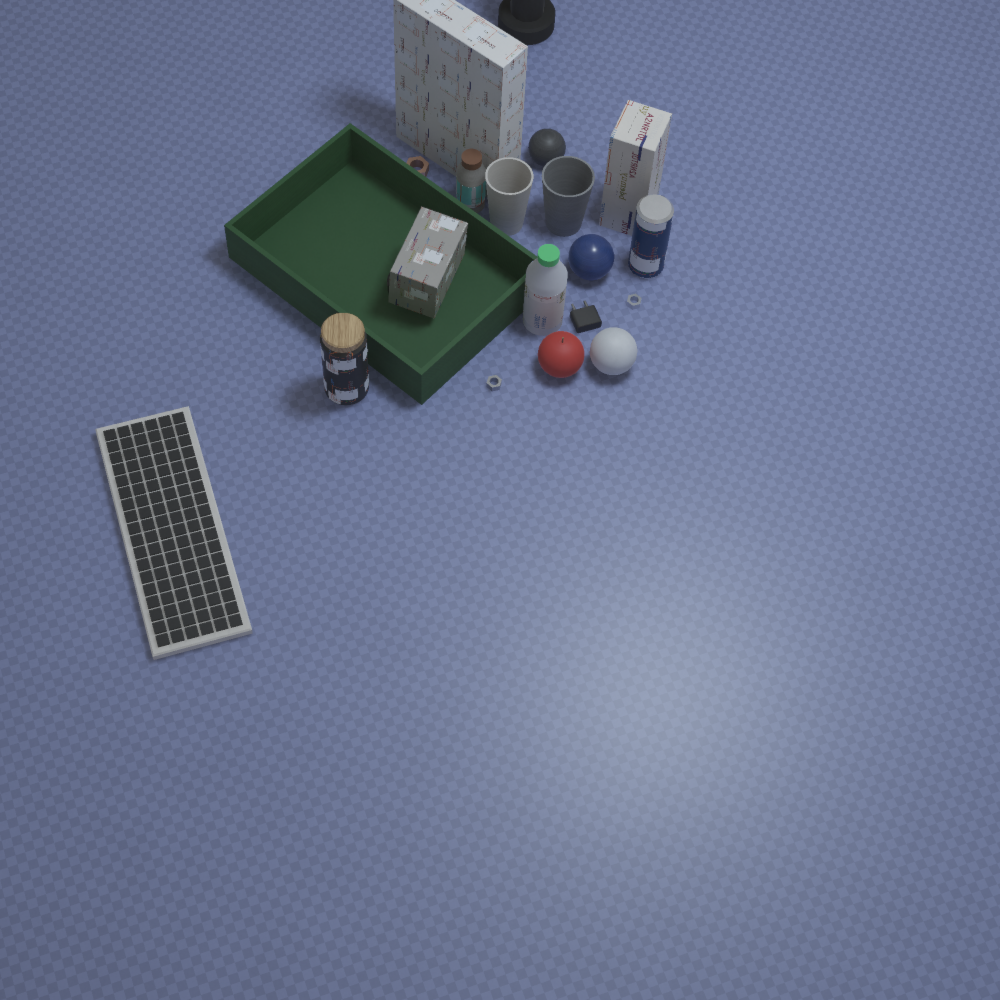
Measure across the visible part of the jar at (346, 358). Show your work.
True size ≈ 6.0 cm
Opposite edges: (322, 360), (367, 357)
Size in the image = √((367 - 322)² + (360 - 357)²) = 45 px
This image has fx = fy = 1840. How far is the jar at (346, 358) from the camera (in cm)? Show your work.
Depth = focal length · true size / size in the image = 1840 · 6.0 / 45 = 245.3 cm
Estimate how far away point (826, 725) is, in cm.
233.5
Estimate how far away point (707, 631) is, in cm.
239.6
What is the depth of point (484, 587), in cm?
241.7
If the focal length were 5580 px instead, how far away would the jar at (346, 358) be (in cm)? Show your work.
Depth = focal length · true size / size in the image = 5580 · 6.0 / 45 = 744.0 cm
